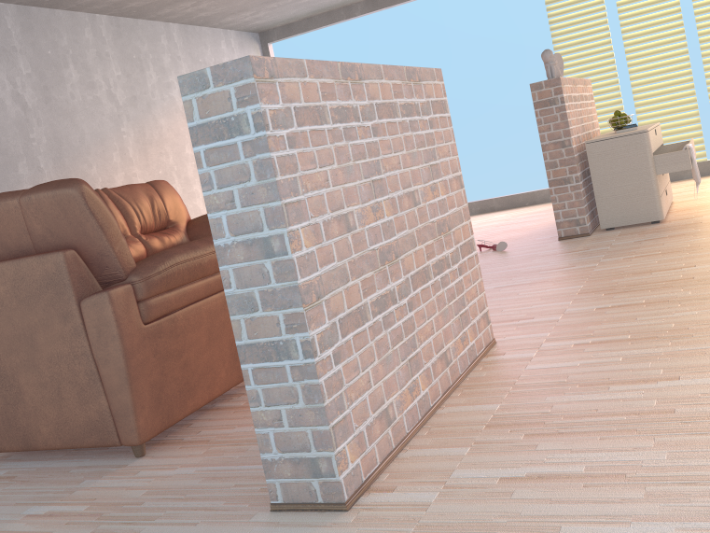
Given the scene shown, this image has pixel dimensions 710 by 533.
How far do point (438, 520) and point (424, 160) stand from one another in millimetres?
1314

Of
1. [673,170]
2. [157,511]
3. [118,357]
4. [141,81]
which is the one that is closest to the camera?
[157,511]

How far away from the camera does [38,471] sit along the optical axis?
8.90 ft

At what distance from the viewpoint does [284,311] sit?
1.89 meters

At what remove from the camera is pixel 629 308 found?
3311 mm

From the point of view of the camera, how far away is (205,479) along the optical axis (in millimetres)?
2325

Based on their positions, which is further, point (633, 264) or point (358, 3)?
point (358, 3)

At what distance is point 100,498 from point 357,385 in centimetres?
85

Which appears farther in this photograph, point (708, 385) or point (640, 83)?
point (640, 83)

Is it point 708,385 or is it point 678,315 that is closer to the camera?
point 708,385

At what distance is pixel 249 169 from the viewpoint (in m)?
1.86

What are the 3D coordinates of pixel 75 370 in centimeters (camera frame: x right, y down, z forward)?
(-89, 33, 260)

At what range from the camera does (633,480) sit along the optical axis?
180 cm

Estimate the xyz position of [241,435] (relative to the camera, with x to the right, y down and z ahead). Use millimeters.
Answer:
(-366, 542, 2667)

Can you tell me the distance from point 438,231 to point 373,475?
986 millimetres

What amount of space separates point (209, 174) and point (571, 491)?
3.48 feet

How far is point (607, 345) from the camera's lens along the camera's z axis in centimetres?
285

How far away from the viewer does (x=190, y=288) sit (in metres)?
2.84

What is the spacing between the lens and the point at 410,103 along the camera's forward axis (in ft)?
8.90

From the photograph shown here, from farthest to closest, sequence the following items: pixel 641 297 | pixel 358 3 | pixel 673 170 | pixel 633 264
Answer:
pixel 358 3 → pixel 673 170 → pixel 633 264 → pixel 641 297

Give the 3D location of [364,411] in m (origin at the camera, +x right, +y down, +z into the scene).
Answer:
(0.02, 0.36, 2.08)

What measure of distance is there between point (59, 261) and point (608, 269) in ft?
9.06

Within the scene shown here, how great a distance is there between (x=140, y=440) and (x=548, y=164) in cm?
371
